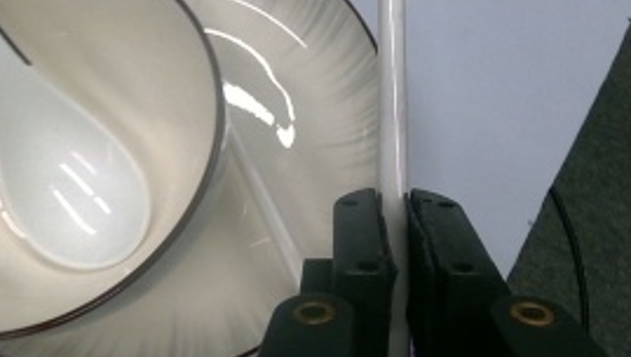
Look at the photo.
viewer distance to pixel (596, 50) (centimeters)	24.7
estimated depth of the cream plate seen at (322, 85) (centimeters)	21.5
farther from camera (the white spoon seen at (29, 156) vs the white chopstick seen at (388, 73))	white spoon
camera range to pixel (313, 325) (centimeters)	6.6
camera-to-pixel (585, 353) distance (centimeters)	5.8
closest between pixel (362, 85) and pixel (543, 259)	pixel (362, 85)
pixel (613, 311) range from camera (centimeters)	85.8
